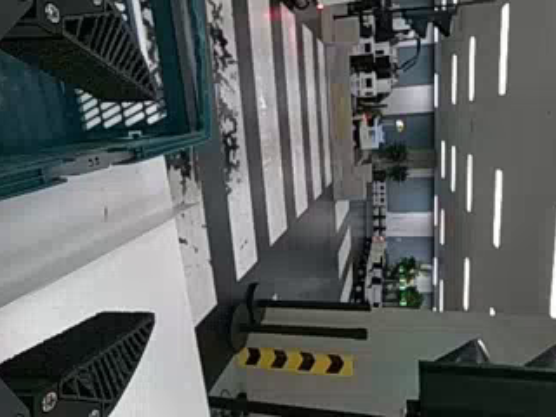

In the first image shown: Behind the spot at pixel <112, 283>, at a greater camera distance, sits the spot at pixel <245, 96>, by 7.8 feet.
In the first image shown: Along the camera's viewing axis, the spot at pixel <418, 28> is 18.4 feet out.
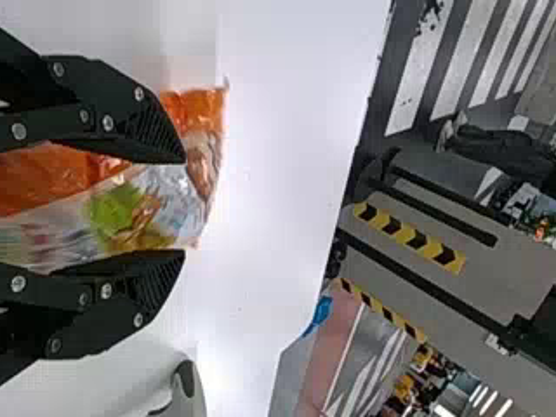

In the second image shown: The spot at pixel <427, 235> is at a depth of 7.8 feet.
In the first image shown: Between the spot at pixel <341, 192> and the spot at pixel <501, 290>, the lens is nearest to the spot at pixel <501, 290>.
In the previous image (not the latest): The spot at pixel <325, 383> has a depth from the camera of 8.2 feet.
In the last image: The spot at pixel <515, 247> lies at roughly 8.0 feet from the camera.
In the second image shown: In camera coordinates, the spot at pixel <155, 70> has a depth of 0.9 feet.
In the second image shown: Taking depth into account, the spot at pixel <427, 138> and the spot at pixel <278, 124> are 9.8 feet apart.
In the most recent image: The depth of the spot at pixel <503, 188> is 29.0 feet.
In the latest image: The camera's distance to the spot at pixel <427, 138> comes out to 10.1 feet.
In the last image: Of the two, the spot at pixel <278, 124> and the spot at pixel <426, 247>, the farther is the spot at pixel <426, 247>.
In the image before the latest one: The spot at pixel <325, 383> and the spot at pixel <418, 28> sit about 17.4 feet from each other.
